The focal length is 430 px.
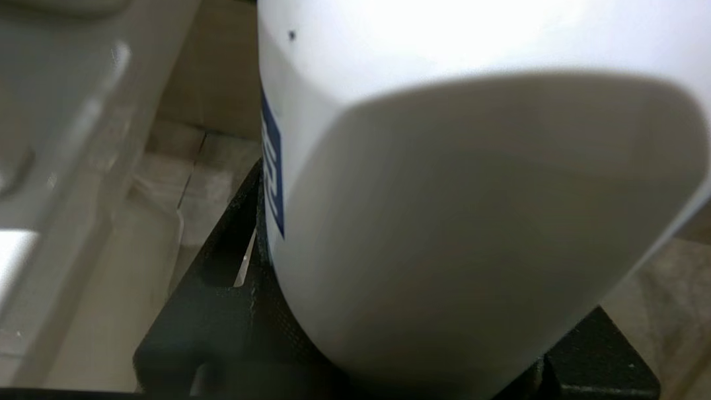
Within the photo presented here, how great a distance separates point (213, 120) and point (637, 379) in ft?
2.36

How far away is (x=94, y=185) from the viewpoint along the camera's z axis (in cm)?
16.8

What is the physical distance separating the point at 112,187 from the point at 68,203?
3.1cm

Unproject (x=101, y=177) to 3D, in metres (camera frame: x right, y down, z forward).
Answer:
(-0.107, -0.010, 0.171)

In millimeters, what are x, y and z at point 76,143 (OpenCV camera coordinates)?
(-103, -21, 150)

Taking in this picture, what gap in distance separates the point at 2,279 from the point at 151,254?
437 millimetres

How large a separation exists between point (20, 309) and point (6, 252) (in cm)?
2.0

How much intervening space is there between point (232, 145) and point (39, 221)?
1.943ft

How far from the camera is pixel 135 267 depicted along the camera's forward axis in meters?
0.51

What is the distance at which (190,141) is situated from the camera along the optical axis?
705 millimetres

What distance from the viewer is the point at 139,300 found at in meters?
0.50

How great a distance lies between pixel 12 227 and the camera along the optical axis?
0.460 feet

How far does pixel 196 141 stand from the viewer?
70.8 centimetres

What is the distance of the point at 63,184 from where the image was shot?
14.9 centimetres

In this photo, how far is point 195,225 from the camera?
0.63 meters

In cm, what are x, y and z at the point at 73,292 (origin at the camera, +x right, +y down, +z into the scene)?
(-11.6, 3.8, 16.8)

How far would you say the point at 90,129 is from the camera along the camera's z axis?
0.15 metres
